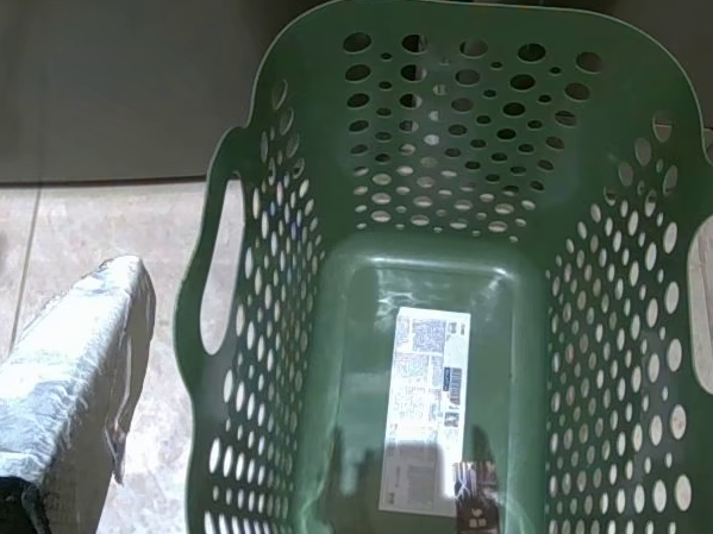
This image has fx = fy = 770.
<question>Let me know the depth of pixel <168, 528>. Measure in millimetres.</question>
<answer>672</answer>
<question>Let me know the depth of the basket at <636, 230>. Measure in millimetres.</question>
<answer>528</answer>
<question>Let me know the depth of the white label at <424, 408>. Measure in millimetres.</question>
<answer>714</answer>
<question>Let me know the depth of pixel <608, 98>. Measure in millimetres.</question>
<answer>520</answer>
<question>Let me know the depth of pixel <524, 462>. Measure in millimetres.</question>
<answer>695</answer>
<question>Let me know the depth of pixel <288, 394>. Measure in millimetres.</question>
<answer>618</answer>
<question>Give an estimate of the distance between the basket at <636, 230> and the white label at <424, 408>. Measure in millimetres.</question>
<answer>277</answer>
